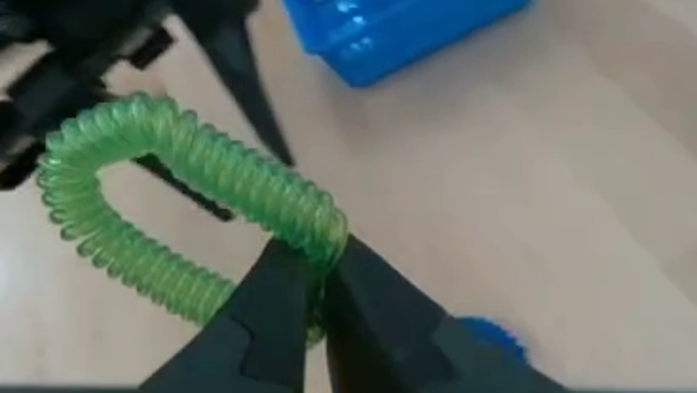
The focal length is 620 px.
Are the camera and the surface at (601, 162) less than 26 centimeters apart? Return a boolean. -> False
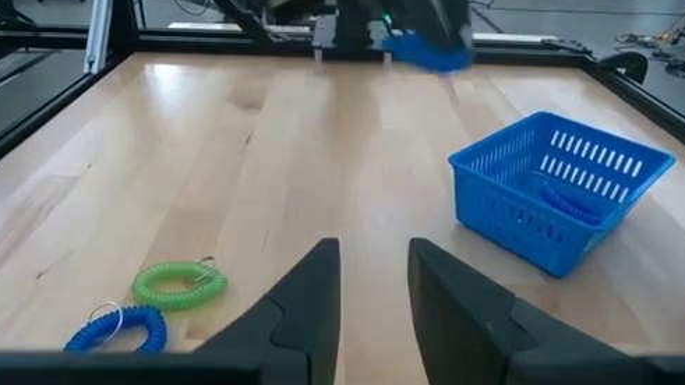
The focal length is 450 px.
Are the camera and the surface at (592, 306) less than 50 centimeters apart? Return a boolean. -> True
